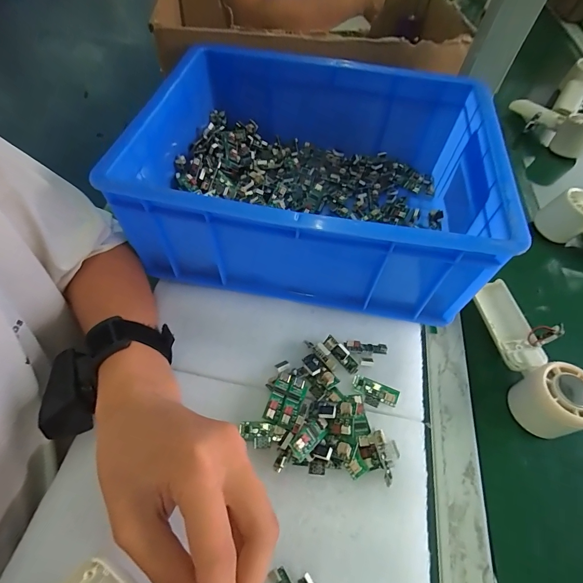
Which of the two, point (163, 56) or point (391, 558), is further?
point (163, 56)

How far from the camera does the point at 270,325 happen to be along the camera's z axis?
332 mm

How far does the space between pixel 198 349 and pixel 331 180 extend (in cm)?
26.9

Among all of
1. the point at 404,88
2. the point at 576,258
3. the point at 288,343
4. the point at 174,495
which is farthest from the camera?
the point at 576,258

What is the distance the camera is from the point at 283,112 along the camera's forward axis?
0.44 meters

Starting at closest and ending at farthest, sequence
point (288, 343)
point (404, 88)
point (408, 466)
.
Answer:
1. point (408, 466)
2. point (288, 343)
3. point (404, 88)

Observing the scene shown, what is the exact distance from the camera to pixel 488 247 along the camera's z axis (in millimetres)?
237

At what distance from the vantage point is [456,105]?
38.8 centimetres

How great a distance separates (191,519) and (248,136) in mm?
422

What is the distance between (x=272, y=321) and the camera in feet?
1.10

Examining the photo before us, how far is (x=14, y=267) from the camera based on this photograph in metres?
0.24

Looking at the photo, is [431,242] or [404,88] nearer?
[431,242]

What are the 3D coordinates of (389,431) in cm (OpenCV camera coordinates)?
(8.0, 11.4, 28.0)

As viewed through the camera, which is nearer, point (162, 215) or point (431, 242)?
point (431, 242)

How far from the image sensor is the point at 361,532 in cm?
24.8

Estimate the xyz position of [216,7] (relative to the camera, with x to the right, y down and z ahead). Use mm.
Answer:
(-124, -468, 548)

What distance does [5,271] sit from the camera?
0.23m

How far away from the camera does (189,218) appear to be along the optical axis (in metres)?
0.28

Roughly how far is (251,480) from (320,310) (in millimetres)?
191

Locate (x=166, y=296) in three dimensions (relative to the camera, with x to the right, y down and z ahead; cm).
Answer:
(-12.8, 0.4, 34.7)

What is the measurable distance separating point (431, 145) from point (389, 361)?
0.30 m

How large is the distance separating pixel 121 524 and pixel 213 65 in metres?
0.45

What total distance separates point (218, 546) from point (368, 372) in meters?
0.18
